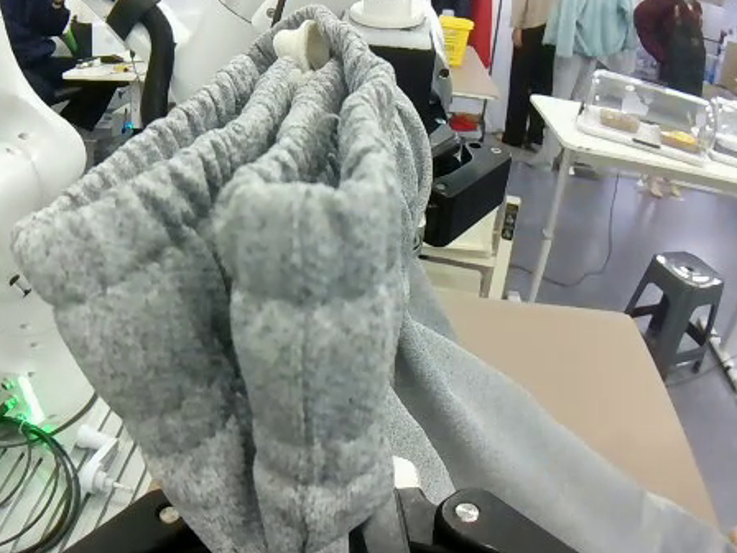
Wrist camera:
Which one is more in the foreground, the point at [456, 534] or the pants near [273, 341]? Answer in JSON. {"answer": "pants near [273, 341]"}
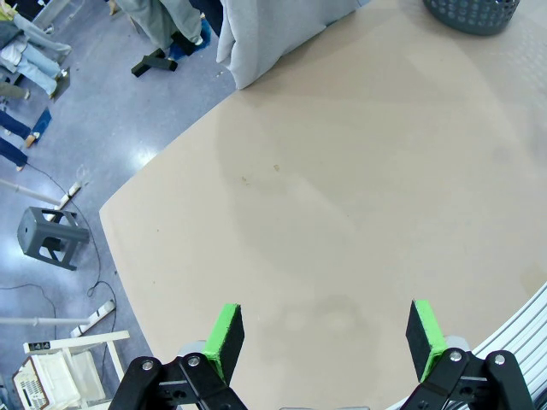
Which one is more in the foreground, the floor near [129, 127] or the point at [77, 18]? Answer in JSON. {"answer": "floor near [129, 127]"}
